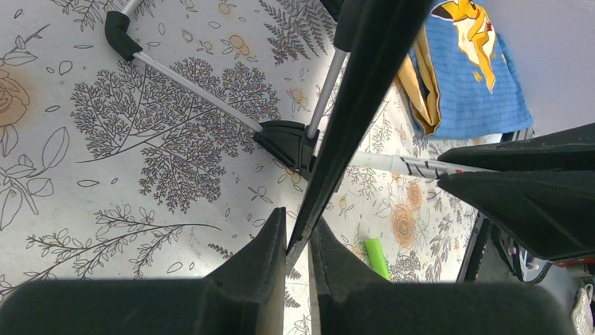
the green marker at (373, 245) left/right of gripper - Right
